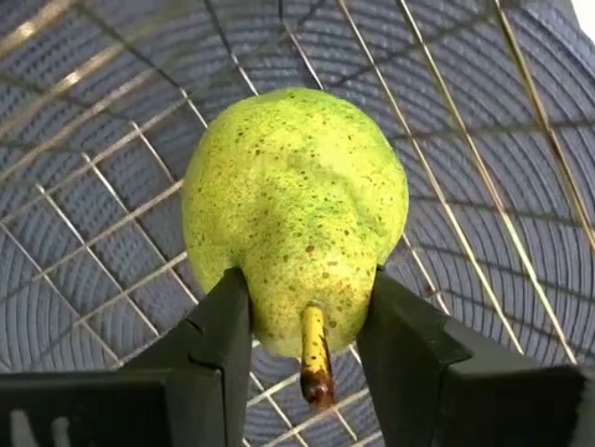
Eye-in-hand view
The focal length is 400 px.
camera depth of the green pear at (295, 198) = 10.2 centimeters
closer: pixel (295, 319) or pixel (291, 419) = pixel (295, 319)
farthest of pixel (215, 293) and pixel (220, 60) = pixel (220, 60)
